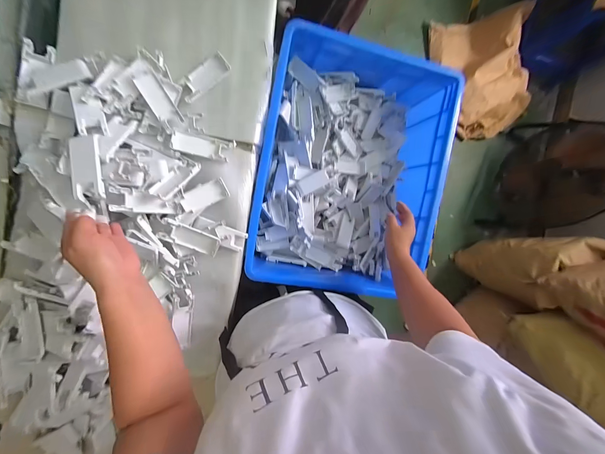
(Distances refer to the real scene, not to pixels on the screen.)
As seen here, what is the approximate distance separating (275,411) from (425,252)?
0.50 metres

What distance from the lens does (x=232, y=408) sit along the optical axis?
0.23 meters

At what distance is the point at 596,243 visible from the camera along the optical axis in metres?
1.06

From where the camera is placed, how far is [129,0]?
0.46 meters

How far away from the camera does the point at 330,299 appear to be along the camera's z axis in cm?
49.1

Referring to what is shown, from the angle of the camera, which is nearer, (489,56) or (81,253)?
(81,253)

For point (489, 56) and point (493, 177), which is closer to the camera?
point (489, 56)

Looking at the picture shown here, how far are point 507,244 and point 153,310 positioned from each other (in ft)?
4.82

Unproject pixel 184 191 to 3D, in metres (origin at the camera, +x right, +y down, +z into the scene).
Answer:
(-0.221, -0.067, 0.480)

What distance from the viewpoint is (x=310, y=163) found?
0.67 meters

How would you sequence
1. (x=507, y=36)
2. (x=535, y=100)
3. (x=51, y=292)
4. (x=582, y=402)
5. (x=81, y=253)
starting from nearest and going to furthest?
1. (x=81, y=253)
2. (x=51, y=292)
3. (x=582, y=402)
4. (x=507, y=36)
5. (x=535, y=100)

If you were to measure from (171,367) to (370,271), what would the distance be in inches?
19.42

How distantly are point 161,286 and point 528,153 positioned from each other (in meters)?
1.71

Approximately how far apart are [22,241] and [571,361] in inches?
62.46

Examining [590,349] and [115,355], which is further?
[590,349]

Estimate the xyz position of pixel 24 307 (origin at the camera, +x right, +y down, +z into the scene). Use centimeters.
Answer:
(-46.5, 13.5, 43.1)

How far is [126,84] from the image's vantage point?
436 mm

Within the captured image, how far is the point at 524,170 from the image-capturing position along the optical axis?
1.34 metres

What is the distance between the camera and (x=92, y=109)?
412mm

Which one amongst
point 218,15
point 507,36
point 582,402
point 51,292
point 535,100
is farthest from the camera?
point 535,100

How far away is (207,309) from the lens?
52.6cm

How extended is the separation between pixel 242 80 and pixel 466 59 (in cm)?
127.9

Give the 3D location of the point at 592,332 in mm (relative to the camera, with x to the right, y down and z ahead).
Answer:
(1019, 372, 909)
